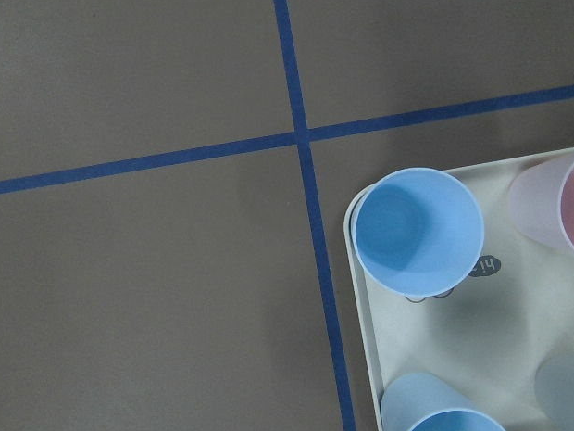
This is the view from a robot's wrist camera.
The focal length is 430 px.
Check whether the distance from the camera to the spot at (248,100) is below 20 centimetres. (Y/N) N
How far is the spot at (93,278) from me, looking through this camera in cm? 33.6
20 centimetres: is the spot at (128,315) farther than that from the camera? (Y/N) Y
